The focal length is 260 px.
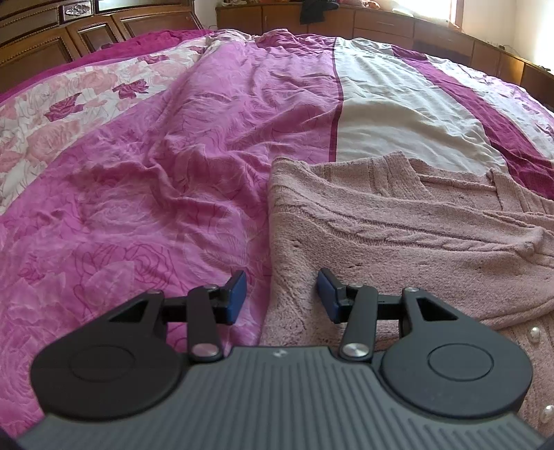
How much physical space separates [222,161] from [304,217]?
10.9cm

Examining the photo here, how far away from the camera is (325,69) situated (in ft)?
1.889

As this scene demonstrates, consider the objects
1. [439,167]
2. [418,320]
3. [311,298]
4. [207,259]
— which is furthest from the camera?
[439,167]

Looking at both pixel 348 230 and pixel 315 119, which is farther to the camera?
pixel 315 119

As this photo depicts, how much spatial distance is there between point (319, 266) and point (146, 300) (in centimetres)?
11.2

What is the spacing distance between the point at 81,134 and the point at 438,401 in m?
0.505

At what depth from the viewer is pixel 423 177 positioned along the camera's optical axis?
0.843ft

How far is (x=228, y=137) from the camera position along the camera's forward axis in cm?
30.1

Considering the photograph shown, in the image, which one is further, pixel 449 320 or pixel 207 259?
pixel 207 259

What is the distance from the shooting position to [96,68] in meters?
0.454

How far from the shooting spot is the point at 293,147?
1.019 ft

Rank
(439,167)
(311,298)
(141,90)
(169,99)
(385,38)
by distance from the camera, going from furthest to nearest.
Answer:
(385,38), (141,90), (169,99), (439,167), (311,298)

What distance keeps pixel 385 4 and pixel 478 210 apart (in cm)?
243.0

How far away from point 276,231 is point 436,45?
8.072ft

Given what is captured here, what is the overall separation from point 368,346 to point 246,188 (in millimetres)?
197

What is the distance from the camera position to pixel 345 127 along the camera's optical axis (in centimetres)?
33.9

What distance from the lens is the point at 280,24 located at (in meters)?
1.768

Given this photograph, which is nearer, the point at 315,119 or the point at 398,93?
the point at 315,119

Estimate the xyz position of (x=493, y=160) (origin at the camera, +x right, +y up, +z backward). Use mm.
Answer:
(333, 82, -294)

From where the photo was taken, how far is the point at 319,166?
272 mm

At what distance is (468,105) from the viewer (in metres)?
0.433

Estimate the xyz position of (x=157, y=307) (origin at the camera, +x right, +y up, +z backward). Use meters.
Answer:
(-0.043, -0.033, -0.078)

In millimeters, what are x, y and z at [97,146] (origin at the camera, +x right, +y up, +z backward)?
(-278, 101, -308)
